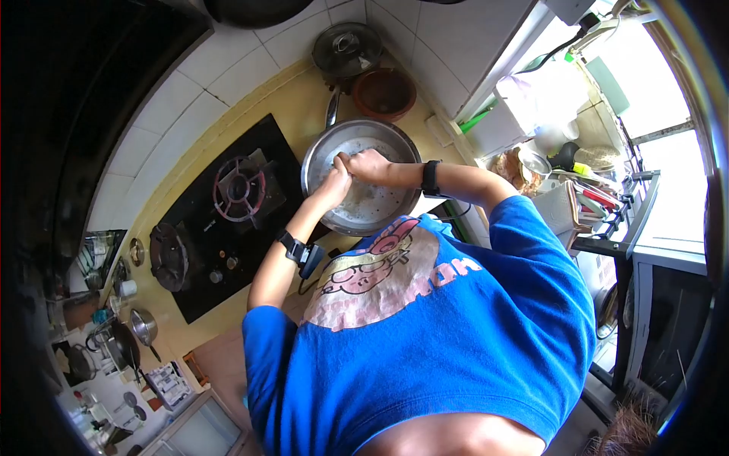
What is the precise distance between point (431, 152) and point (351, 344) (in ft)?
1.803

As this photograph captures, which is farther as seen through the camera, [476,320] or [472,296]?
[472,296]

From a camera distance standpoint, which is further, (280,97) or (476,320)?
(280,97)

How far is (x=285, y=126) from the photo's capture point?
0.617 meters

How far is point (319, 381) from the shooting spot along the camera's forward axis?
0.182 meters

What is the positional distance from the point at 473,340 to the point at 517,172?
2.239 feet

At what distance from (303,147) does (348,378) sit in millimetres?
593

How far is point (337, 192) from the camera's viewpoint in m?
0.462

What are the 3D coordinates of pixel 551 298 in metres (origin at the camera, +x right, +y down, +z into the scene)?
(0.157, 0.060, 0.148)

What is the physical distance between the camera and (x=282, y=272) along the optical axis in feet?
1.194

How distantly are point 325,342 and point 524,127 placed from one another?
0.453m

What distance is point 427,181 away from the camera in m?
0.418

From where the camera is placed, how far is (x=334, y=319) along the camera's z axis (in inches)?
9.36

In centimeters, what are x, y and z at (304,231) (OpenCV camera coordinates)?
(-11.6, 0.5, 41.5)

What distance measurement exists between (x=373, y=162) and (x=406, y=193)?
5.69 inches

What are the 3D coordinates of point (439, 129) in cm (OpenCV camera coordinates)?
(19.9, -27.9, 59.0)

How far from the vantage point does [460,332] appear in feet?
0.560

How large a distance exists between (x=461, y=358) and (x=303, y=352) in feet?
0.522

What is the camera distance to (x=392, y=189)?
0.575 metres

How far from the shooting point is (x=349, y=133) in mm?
591

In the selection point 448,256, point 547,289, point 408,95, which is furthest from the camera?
point 408,95

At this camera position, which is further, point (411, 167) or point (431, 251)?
point (411, 167)

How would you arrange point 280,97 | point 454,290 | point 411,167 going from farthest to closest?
point 280,97, point 411,167, point 454,290
